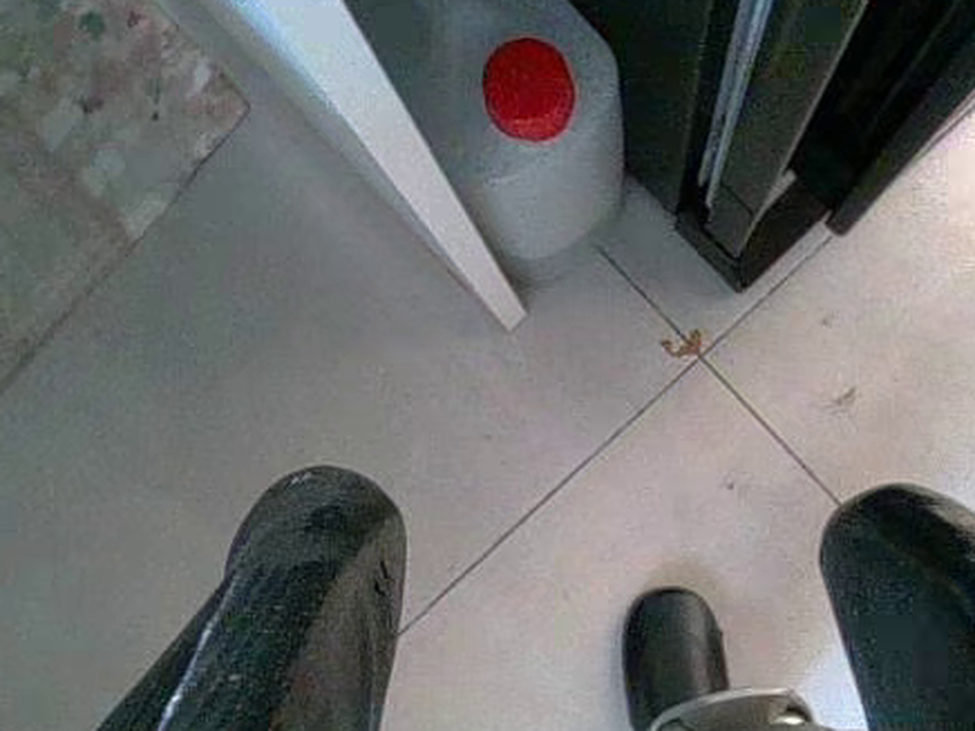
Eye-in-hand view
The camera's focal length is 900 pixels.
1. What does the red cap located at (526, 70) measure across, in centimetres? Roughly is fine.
roughly 4 cm
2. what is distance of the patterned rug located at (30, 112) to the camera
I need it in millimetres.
It's 707 mm away.
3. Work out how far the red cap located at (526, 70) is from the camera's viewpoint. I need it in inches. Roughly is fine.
17 in, roughly.
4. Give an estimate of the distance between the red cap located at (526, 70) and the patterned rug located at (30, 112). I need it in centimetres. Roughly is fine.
They're about 49 cm apart.
